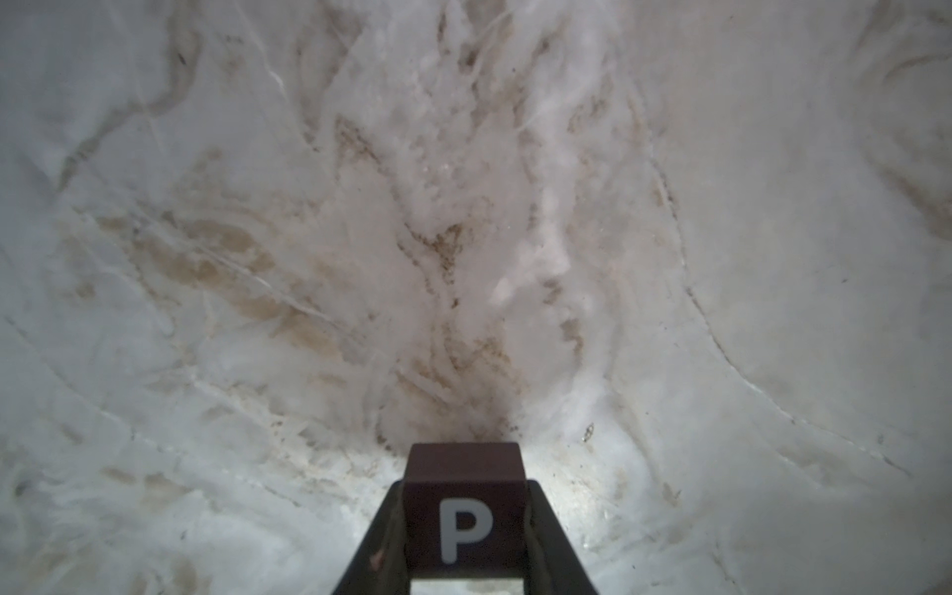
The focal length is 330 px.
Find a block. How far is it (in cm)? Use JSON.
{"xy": [464, 480], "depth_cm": 7.9}
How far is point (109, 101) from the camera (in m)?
0.089
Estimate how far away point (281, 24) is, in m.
0.086
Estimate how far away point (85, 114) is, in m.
0.089
